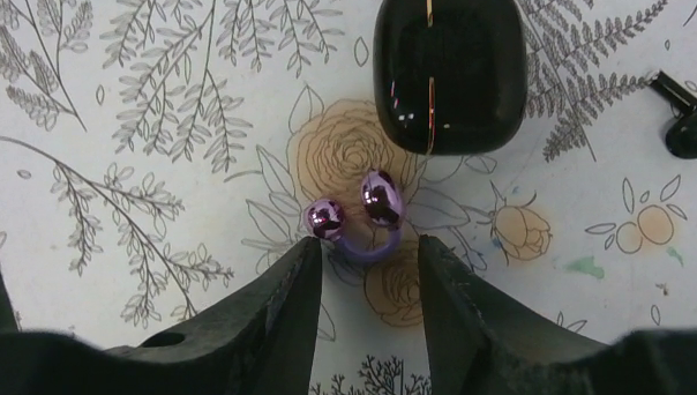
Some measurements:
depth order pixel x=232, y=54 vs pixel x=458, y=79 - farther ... pixel x=232, y=54
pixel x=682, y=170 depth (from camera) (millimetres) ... 157
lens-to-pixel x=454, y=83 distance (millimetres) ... 137
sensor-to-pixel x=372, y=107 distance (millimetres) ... 160
